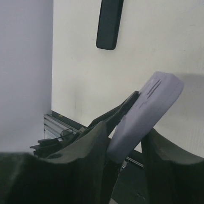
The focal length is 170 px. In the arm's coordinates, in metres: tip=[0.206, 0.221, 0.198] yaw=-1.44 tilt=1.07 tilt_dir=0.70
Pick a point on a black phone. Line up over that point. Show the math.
Black phone: at (110, 23)
Going straight down, the gripper lands at: (202, 110)
Offset right in the picture ~ -0.225 m
Offset up in the picture ~ 0.208 m
Picture right, in the arm's axes = (cos(yaw), sin(yaw)) = (cos(-1.44), sin(-1.44)) = (0.130, -0.991)
Picture up, in the arm's axes = (-sin(yaw), cos(yaw)) = (0.991, 0.130)
Move = offset right * picture right + offset up * picture up = -0.225 * (0.130, -0.991) + 0.208 * (0.991, 0.130) = (0.177, 0.250) m
Target = tip + move = (0.206, 0.221) + (0.177, 0.250) = (0.383, 0.471) m
Distance to move = sqrt(0.177**2 + 0.250**2) = 0.306 m
Already lined up (within 0.02 m)? 0.306 >= 0.02, so no
